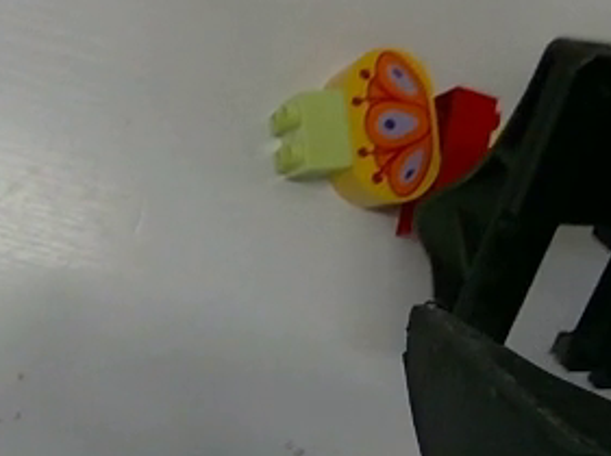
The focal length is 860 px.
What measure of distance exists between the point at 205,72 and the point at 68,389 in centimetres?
14.4

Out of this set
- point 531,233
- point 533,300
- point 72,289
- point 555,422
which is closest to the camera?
point 555,422

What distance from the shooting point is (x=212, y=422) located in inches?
13.96

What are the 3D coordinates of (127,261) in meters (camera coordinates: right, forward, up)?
(-0.074, 0.348, -0.014)

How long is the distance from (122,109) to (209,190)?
0.162 feet

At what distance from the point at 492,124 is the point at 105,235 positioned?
0.167 m

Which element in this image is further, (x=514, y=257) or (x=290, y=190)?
(x=290, y=190)

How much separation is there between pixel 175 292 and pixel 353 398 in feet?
0.296

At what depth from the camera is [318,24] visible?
378mm

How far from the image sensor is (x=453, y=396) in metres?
0.123

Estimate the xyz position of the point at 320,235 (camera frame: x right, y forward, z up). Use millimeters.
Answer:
(6, 373, -3)

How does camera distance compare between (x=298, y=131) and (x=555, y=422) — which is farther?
(x=298, y=131)

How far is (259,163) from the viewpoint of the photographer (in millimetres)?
366

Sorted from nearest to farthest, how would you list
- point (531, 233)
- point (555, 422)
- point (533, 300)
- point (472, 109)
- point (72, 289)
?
point (555, 422) → point (531, 233) → point (72, 289) → point (472, 109) → point (533, 300)

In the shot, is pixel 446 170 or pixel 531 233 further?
pixel 446 170

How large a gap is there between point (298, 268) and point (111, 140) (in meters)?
0.096

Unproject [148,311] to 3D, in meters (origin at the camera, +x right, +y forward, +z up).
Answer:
(-0.065, 0.349, -0.035)

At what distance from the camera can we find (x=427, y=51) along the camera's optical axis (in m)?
0.392

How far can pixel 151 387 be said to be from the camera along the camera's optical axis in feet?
1.141

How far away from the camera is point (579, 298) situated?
1.339ft

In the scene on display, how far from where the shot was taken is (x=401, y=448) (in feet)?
1.242

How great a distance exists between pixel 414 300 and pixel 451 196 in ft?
0.288

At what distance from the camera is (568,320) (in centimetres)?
40.6
